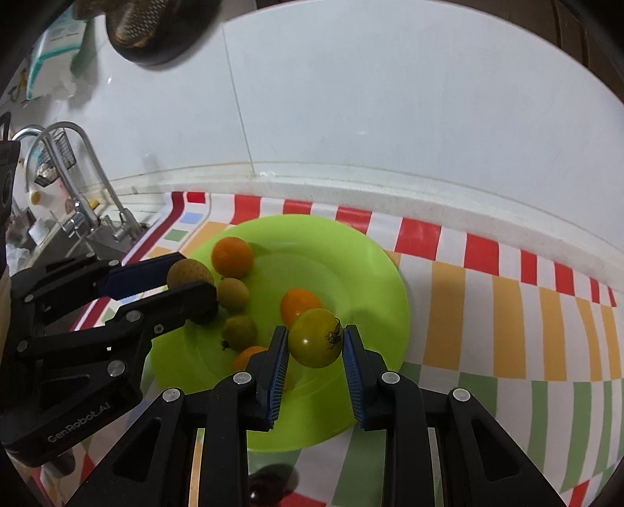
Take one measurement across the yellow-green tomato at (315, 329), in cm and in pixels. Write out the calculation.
Real size ≈ 2.9 cm
Endpoints: (314, 368), (316, 308)
Size in pixels = √((316 − 314)² + (368 − 308)²) = 60 px
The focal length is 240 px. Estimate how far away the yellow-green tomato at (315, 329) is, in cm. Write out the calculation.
Distance from the camera = focal length × real size ÷ size in pixels = 240 × 2.9 ÷ 60 = 11.6 cm
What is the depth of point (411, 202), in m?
0.225
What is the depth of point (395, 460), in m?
0.042
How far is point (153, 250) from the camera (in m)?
0.276
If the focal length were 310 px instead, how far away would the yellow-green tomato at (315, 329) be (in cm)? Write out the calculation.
Distance from the camera = focal length × real size ÷ size in pixels = 310 × 2.9 ÷ 60 = 15.0 cm
